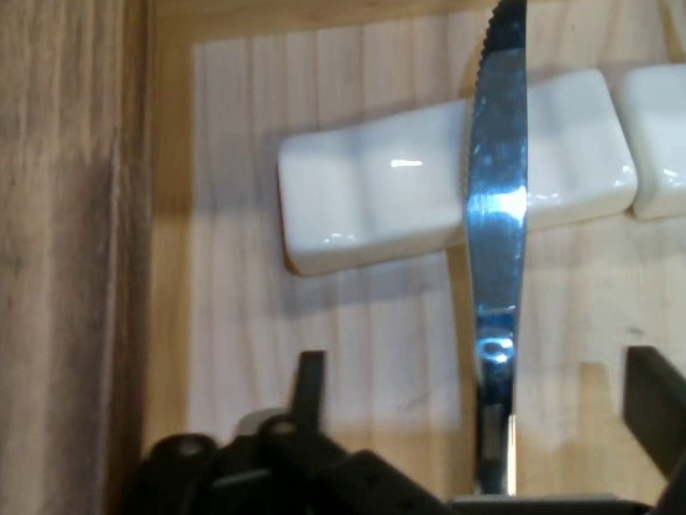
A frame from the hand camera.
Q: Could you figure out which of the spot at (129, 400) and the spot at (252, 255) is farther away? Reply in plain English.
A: Farther: the spot at (252, 255)
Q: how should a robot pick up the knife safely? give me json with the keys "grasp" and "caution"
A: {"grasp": "hold it firmly by the handle, not the blade", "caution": "keep the serrated edge away from people and lift gently so the white piece under it isn't knocked"}
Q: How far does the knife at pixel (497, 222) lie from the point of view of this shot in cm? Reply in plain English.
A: It's roughly 21.8 cm from the lens.
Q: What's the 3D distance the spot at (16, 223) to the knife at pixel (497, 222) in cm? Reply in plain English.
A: I'd say 13.1 cm.
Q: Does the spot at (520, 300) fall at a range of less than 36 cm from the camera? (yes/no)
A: Yes.
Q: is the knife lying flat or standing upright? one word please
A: flat
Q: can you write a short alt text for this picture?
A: metal knife lying across a glossy white piece on wood
